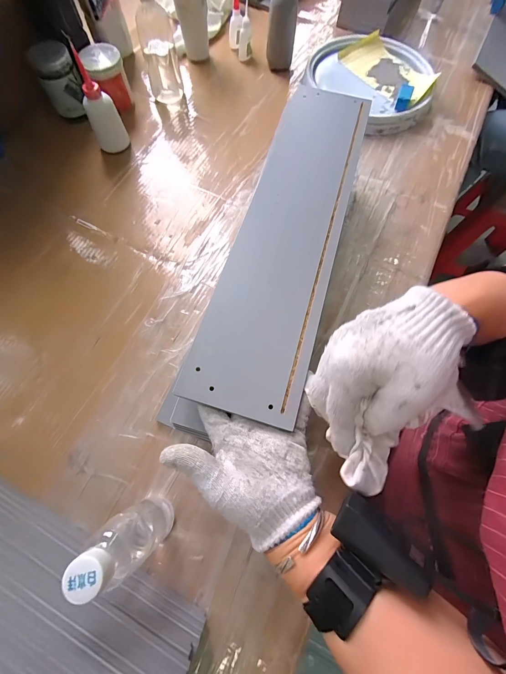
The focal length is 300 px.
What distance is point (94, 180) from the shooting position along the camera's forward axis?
0.730m

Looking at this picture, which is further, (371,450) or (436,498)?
(436,498)

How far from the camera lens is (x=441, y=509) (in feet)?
0.987

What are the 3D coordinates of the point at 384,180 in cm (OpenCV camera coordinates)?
(27.9, -33.3, 62.8)

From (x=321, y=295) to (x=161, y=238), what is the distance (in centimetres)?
36.3

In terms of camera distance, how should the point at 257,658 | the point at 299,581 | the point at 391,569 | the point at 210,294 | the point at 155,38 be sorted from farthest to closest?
the point at 155,38
the point at 210,294
the point at 257,658
the point at 299,581
the point at 391,569

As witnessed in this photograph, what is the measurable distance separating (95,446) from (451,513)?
17.73 inches

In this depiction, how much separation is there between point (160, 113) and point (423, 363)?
0.849 meters

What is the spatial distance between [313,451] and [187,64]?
981 mm

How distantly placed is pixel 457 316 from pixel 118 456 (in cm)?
44.7

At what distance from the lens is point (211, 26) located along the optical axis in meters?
0.798

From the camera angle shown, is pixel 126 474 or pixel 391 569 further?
pixel 126 474

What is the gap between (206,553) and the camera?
39.2cm

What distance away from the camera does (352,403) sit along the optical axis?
0.227 meters

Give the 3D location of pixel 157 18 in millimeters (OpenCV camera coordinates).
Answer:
(-192, -636, 592)

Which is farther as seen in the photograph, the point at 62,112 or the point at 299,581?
the point at 62,112

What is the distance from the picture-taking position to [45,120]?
0.651 m

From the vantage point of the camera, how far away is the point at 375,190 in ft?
2.038

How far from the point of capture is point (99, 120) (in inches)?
23.51

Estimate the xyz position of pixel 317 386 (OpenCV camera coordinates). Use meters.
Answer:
(0.056, 0.043, 0.258)

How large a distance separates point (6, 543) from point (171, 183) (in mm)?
625

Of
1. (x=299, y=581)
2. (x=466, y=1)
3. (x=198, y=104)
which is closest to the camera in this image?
(x=299, y=581)

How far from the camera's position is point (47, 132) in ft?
2.162
